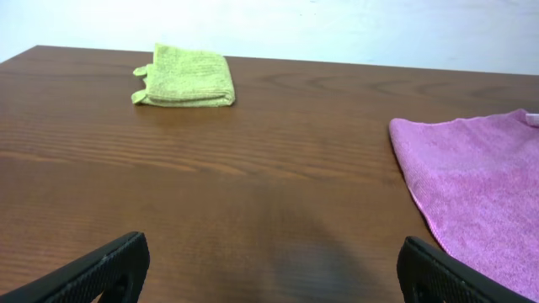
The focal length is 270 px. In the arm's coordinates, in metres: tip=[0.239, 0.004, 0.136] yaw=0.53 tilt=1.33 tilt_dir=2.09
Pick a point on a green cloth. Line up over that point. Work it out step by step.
Green cloth: at (188, 79)
Spot straight below the gripper: below the picture
Offset right in the picture ≈ -0.127 m
Offset up in the picture ≈ 0.354 m
Picture right, in the arm's axes = (cos(yaw), sin(yaw)) = (cos(0.53), sin(0.53)) = (0.863, 0.506)
Picture up, in the arm's axes = (-sin(yaw), cos(yaw)) = (-0.506, 0.863)
Move = offset right * picture right + offset up * picture up = -0.127 * (0.863, 0.506) + 0.354 * (-0.506, 0.863) = (-0.289, 0.241) m
New position = tip + move = (0.239, 0.004) + (-0.289, 0.241) = (-0.050, 0.245) m
Distance to move = sqrt((-0.289)^2 + 0.241^2) = 0.376 m
Lined up before the move (within 0.02 m)? 0.376 >= 0.02, so no
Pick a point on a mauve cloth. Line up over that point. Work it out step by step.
Mauve cloth: at (468, 158)
Spot straight below the gripper: below the picture
Offset right in the picture ≈ 0.264 m
Offset up in the picture ≈ 0.216 m
Picture right, in the arm's axes = (cos(yaw), sin(yaw)) = (cos(0.53), sin(0.53)) = (0.863, 0.506)
Picture up, in the arm's axes = (-sin(yaw), cos(yaw)) = (-0.506, 0.863)
Move = offset right * picture right + offset up * picture up = 0.264 * (0.863, 0.506) + 0.216 * (-0.506, 0.863) = (0.119, 0.320) m
New position = tip + move = (0.239, 0.004) + (0.119, 0.320) = (0.358, 0.324) m
Distance to move = sqrt(0.119^2 + 0.320^2) = 0.341 m
Lined up before the move (within 0.02 m)? 0.341 >= 0.02, so no
